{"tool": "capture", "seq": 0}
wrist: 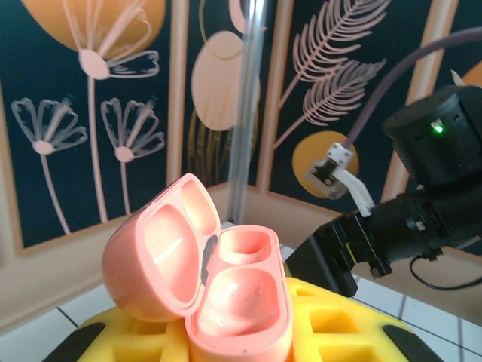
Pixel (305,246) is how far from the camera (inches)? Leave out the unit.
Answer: 10.3
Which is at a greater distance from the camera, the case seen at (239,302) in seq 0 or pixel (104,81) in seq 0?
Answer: pixel (104,81) in seq 0
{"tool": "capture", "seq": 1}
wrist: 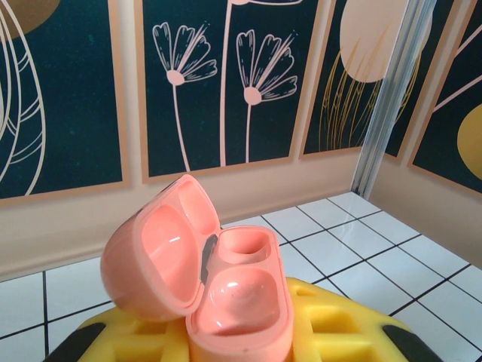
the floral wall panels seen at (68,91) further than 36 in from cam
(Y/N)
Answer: N.
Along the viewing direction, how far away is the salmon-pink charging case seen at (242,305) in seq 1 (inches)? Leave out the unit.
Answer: 2.7
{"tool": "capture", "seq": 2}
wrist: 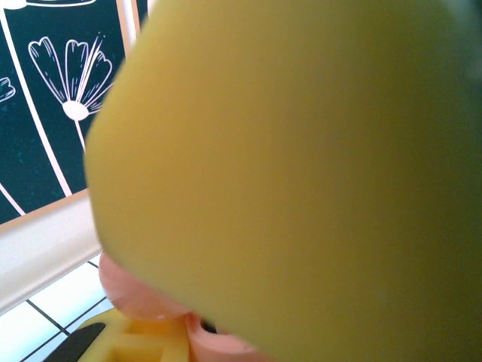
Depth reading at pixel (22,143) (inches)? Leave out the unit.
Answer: 16.8
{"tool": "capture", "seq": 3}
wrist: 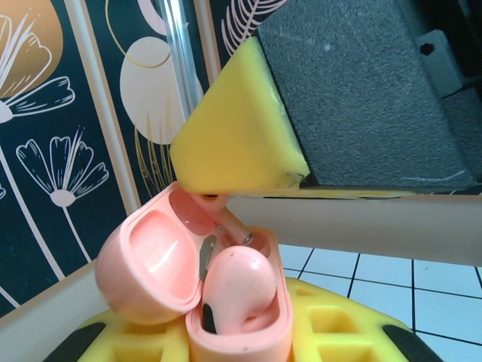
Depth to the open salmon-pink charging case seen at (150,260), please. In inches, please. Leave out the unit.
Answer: 2.4
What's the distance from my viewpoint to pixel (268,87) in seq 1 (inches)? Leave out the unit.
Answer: 21.8
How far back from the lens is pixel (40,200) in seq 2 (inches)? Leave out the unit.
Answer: 18.3
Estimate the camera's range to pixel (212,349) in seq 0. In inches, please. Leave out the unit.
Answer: 2.0
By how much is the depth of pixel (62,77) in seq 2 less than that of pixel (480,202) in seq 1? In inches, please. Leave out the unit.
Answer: 6.1
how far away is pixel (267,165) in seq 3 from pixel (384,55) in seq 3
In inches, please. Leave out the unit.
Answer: 1.3
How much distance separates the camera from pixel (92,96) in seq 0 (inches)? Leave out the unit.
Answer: 20.2
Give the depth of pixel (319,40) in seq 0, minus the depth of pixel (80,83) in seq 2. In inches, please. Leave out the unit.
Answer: 9.7
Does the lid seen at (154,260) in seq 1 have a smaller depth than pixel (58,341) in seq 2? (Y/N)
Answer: Y.
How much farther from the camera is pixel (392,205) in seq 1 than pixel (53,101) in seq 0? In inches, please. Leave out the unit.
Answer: 12.2
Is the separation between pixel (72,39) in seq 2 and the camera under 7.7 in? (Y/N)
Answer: N.
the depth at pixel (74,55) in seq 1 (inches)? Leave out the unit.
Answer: 14.9
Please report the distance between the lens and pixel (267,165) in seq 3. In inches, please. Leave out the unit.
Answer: 2.5
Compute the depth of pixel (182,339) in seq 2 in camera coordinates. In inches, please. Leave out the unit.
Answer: 2.4
